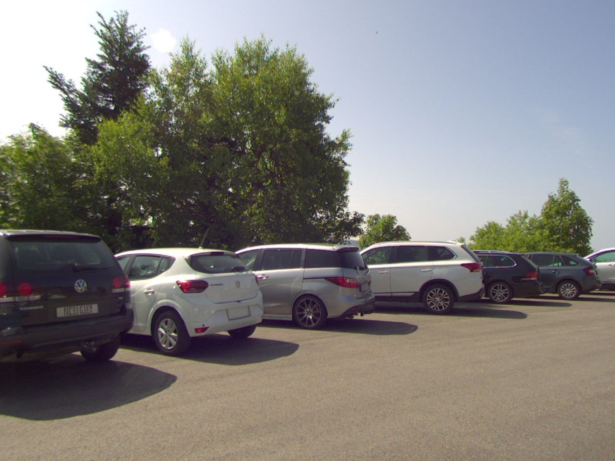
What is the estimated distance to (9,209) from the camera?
10851 mm

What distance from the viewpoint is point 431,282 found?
11156mm

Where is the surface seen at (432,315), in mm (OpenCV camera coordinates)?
(2771, 1813, 10433)

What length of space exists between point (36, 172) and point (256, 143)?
7.72m

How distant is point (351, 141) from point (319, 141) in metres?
1.62

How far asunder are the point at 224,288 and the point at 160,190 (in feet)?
27.9

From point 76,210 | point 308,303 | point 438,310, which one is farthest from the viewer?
point 76,210

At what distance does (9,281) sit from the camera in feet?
14.8

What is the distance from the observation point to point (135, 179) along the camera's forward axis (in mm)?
11952

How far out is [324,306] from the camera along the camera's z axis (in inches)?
335

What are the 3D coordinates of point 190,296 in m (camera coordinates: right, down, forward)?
(-1.61, 0.87, 6.29)

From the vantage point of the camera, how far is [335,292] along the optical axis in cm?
845

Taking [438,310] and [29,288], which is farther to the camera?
[438,310]

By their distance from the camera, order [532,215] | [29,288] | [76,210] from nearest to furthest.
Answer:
[29,288] → [76,210] → [532,215]

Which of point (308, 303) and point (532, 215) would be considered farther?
point (532, 215)

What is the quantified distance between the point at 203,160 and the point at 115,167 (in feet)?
10.2

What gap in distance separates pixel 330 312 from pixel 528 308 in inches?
244

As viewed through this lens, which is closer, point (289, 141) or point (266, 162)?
point (289, 141)

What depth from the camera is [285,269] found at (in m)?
9.02

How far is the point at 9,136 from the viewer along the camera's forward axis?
10.9 metres

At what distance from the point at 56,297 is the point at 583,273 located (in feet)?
48.0

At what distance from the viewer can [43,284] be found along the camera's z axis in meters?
4.66

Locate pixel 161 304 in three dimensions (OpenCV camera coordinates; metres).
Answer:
(-2.09, 1.02, 6.50)
